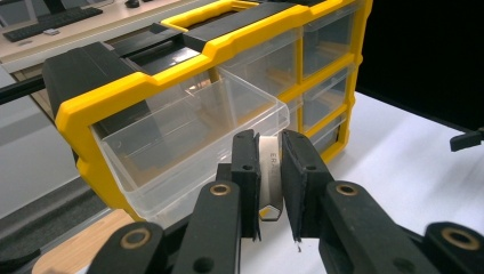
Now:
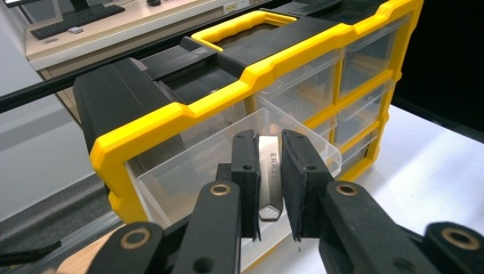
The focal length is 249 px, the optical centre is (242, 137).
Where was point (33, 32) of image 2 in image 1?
[6, 35]
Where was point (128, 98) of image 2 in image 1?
[94, 72]
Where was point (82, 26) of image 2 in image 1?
[58, 28]
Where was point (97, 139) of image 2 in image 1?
[62, 104]
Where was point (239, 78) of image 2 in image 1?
[201, 52]
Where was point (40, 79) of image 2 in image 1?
[14, 81]
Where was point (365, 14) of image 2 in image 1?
out of view
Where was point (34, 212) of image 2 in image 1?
[11, 222]
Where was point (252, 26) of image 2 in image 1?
[220, 13]
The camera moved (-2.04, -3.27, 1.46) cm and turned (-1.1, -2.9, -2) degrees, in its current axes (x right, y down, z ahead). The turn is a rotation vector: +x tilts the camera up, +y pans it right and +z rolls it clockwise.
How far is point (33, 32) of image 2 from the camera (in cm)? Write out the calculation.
Same point in image 1: (6, 35)
Lens distortion: small
With the camera's turn undone = (6, 35) rotated by (1.1, 2.9, 2) degrees = (31, 26)
Shift in y = 26 − 32 = -6 px, too small to triangulate
Depth by eye ≈ 114.8 cm
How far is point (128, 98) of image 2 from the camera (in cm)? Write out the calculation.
Same point in image 1: (94, 72)
Lens distortion: small
With the camera's turn undone = (94, 72) rotated by (1.1, 2.9, 2) degrees = (112, 64)
Shift in y = 64 − 98 = -34 px
Pixels from centre = 64 − 137 = -73 px
Depth = (focal length × move down − pixels from centre × move ahead) / shift = (249 × (-3.27) − (-73) × 1.46) / (-34) = (-814.23 − (-106.58)) / (-34) = -707.65 / (-34) = 20.8 cm
